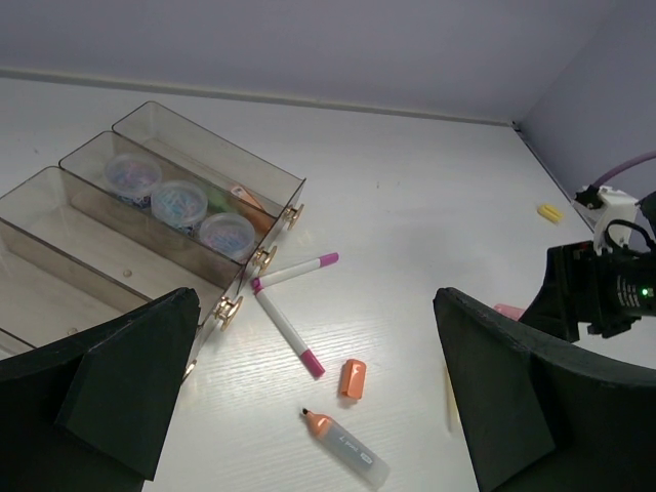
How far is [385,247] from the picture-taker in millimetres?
575

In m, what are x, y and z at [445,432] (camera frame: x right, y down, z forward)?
(0.127, 0.200, 0.442)

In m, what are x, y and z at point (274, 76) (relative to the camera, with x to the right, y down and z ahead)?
(-0.099, -0.305, 0.695)

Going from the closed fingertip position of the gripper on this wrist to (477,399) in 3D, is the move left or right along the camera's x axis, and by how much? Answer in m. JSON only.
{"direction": "right", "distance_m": 0.046}

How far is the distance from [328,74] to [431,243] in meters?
0.36

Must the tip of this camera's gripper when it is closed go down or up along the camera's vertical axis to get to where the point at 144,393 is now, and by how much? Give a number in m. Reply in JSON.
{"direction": "down", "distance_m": 0.023}

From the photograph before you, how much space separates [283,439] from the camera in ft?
1.26

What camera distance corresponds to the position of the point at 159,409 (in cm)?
11.9

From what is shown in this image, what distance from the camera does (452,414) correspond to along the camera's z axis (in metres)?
0.46

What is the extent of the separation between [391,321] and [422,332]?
45mm

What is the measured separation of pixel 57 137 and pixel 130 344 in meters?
0.52

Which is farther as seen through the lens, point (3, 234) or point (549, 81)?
point (549, 81)

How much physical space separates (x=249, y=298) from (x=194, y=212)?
0.375 feet

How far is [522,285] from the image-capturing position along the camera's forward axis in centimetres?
62.6

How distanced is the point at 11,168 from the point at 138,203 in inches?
6.32

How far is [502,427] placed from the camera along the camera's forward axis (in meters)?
0.09

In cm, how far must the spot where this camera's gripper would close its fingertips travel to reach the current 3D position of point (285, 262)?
35.7

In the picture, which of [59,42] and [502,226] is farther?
[502,226]

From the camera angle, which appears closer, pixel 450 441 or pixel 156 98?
pixel 450 441

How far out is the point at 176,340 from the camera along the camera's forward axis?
132mm

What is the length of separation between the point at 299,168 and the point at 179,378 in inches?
19.91

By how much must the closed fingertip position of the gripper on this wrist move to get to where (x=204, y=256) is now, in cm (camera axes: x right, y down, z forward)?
(-12.7, -1.1, 27.3)

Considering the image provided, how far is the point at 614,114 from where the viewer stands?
0.80 meters

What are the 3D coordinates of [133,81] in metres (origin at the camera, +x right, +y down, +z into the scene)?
(-0.308, -0.266, 0.620)

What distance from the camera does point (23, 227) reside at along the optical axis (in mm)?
409

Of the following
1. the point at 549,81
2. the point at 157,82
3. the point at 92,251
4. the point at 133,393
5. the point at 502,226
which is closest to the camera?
the point at 133,393

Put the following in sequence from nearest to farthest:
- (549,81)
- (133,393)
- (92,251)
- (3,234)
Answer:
(133,393), (3,234), (92,251), (549,81)
